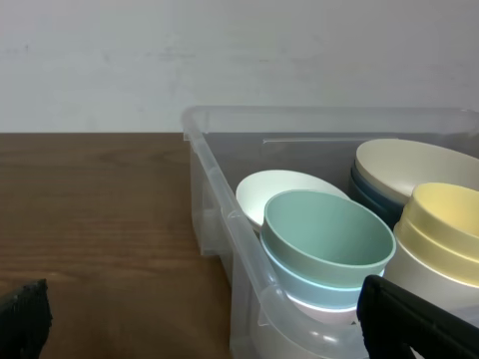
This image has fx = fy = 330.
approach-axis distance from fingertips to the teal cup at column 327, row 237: 11.7 cm
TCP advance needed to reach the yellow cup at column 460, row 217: 14.4 cm
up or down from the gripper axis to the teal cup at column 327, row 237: Down
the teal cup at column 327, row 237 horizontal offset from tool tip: Right by 9.3 cm
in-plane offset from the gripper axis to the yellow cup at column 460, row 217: Right by 20.8 cm / down by 6.6 cm
